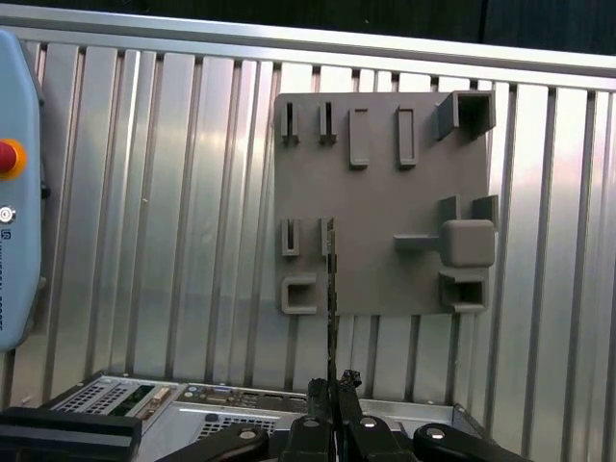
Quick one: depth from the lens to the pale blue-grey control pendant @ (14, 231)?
33.6 cm, roughly.

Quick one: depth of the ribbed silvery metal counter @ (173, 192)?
37.6 cm, roughly.

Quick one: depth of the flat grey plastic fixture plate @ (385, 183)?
37.0 cm, roughly.

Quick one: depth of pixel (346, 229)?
37.0 cm, roughly.

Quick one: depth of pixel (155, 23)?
37.9 cm, roughly.

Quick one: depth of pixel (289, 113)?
35.6 cm, roughly.

